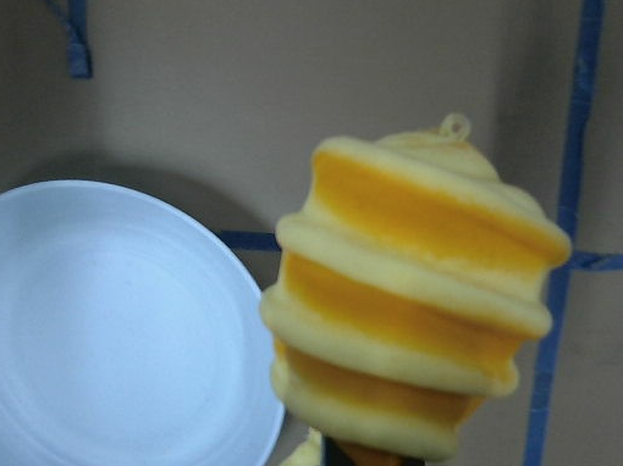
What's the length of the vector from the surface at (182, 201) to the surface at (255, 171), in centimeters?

About 4.4 centimeters apart.

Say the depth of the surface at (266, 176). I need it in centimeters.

It's 29.7 centimeters away.

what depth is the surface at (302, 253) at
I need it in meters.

Approximately 0.106 meters.

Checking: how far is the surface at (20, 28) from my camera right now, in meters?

0.295 meters or so.

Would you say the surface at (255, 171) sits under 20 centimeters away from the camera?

No.

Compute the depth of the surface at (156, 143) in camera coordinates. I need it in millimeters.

Looks like 300 millimeters.

